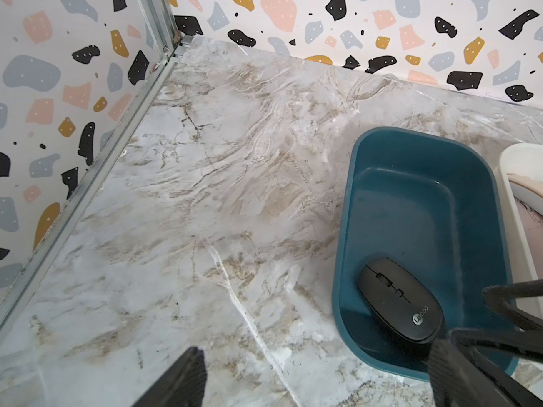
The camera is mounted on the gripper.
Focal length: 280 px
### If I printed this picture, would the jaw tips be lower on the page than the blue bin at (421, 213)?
yes

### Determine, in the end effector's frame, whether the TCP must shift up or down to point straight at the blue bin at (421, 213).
down

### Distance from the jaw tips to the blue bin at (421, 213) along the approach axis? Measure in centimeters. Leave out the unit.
24.7

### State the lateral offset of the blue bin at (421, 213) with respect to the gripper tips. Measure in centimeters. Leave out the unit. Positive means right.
13.9

